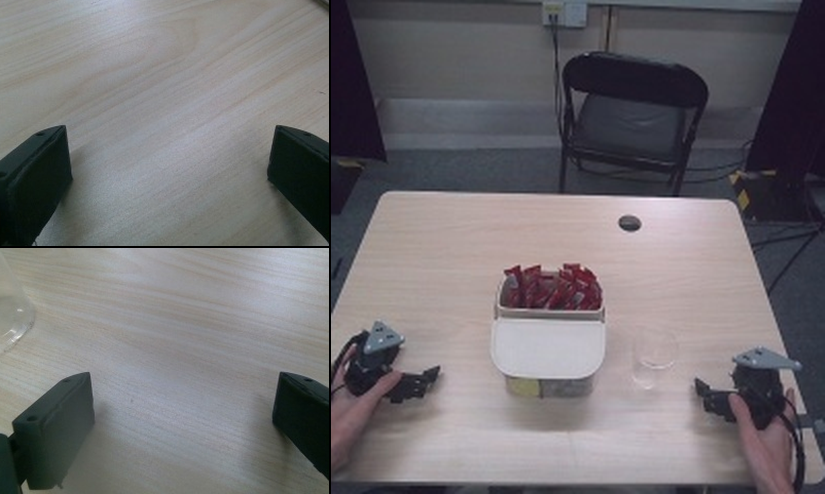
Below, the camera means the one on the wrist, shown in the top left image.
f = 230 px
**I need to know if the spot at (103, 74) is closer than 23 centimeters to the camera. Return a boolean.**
true

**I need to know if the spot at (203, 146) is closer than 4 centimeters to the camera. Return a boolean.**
false

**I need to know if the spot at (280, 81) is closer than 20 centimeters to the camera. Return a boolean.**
true

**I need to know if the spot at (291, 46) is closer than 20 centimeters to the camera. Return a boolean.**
true

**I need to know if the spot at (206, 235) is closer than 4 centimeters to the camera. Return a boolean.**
false

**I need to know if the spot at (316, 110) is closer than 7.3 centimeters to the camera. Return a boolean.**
false

